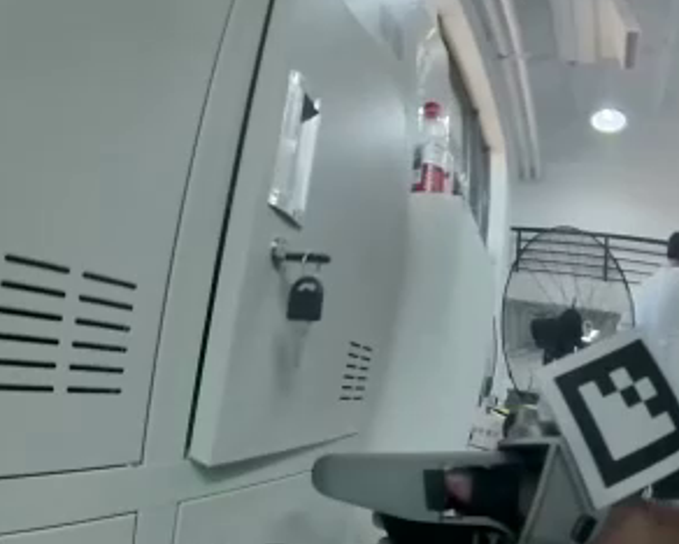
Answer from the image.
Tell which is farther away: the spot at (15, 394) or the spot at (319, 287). the spot at (319, 287)
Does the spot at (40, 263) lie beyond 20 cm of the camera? no
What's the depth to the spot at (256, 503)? 23.4 cm
